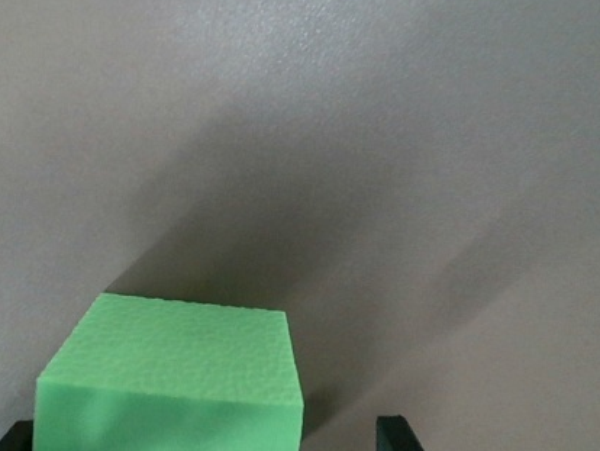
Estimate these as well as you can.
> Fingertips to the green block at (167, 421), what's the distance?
40 millimetres.
